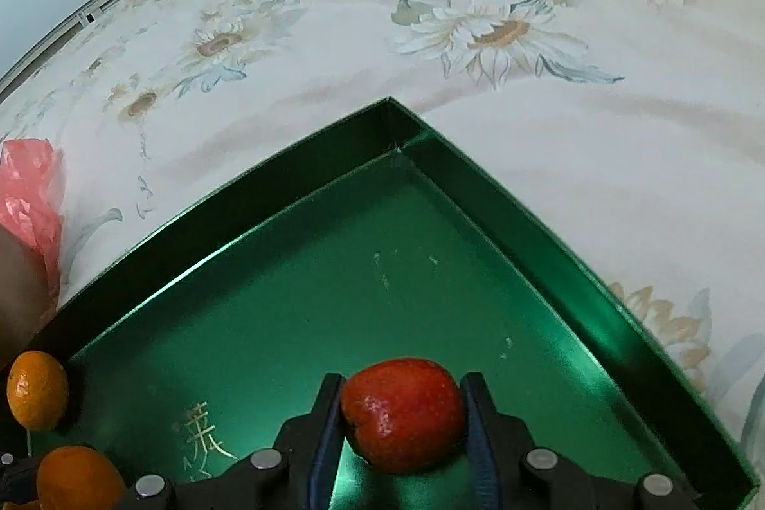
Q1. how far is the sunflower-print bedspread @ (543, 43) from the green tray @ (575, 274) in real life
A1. My estimate is 19 cm.

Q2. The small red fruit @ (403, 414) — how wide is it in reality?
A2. 3 cm

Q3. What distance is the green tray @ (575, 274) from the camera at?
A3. Maybe 12 cm.

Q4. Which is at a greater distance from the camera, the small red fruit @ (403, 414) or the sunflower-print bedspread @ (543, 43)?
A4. I'd go with the sunflower-print bedspread.

